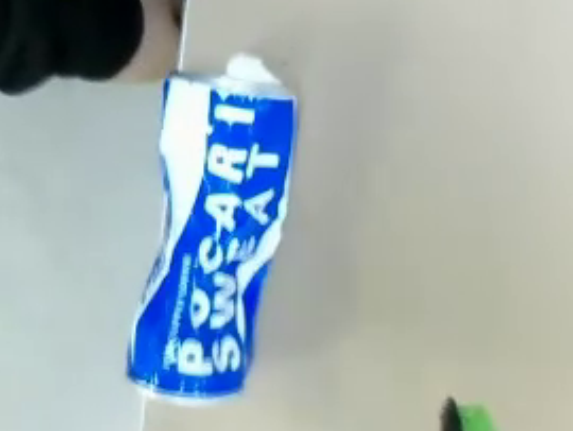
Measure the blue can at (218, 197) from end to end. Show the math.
True size ≈ 13.3 cm
Endpoints: (190, 402), (238, 57)
Apparent size = √((238 − 190)² + (402 − 57)²) = 348 px
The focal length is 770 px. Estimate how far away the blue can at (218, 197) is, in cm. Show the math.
Depth = focal length × true size ÷ apparent size = 770 × 13.3 ÷ 348 = 29.4 cm
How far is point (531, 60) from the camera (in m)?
0.272
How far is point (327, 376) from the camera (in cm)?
32.3
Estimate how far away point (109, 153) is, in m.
1.353
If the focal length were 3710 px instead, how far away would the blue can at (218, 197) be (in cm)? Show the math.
Depth = focal length × true size ÷ apparent size = 3710 × 13.3 ÷ 348 = 141.8 cm
